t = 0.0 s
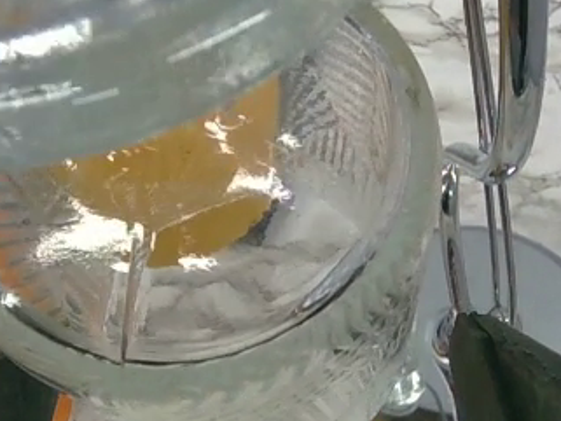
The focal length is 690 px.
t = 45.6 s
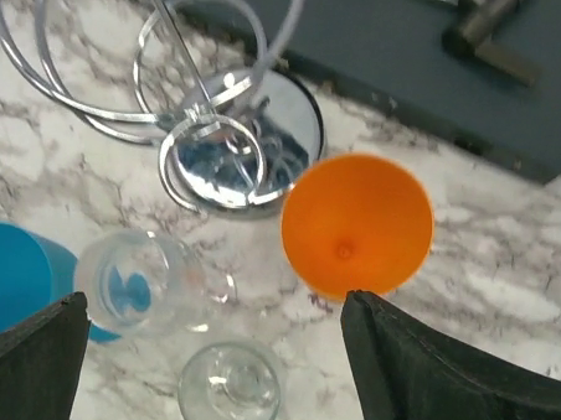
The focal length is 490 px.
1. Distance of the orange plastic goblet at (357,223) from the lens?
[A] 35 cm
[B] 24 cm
A
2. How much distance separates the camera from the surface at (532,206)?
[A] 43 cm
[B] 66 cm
A
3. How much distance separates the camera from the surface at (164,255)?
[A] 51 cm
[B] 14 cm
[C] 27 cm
C
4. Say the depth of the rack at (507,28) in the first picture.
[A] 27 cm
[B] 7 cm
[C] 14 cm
C
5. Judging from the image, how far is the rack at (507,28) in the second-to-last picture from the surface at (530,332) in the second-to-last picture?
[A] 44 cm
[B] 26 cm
B
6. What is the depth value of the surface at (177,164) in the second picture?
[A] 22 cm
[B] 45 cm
B
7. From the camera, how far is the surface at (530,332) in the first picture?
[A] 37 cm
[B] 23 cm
A
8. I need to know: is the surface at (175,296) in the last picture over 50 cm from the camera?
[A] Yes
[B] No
B
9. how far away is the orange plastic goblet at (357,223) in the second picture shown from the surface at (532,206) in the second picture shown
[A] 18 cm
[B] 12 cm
A
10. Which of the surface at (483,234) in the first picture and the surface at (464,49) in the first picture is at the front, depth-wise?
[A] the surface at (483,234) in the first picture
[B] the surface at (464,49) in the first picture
A
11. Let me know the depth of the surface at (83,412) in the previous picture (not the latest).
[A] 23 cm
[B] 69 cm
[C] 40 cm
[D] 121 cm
C
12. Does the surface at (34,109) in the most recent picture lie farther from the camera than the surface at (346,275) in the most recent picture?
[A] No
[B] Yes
B
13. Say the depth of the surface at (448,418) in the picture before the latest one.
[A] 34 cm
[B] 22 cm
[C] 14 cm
A
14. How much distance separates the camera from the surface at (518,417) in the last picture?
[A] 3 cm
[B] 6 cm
B
